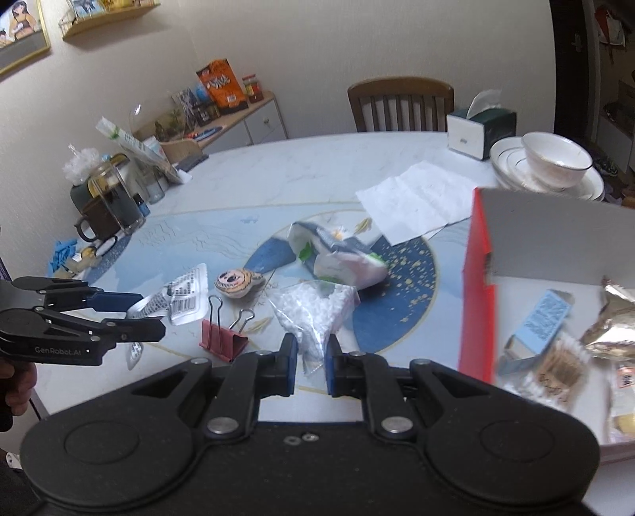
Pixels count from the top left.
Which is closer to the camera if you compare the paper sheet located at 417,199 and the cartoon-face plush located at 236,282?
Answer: The cartoon-face plush.
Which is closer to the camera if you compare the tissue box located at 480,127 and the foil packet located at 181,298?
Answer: The foil packet.
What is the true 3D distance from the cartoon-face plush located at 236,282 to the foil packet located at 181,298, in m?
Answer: About 0.118 metres.
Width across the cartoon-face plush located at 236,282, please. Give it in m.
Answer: About 0.048 metres.
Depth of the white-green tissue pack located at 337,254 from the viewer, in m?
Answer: About 0.272 metres.
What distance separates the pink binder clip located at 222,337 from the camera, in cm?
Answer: About 29.4 centimetres.
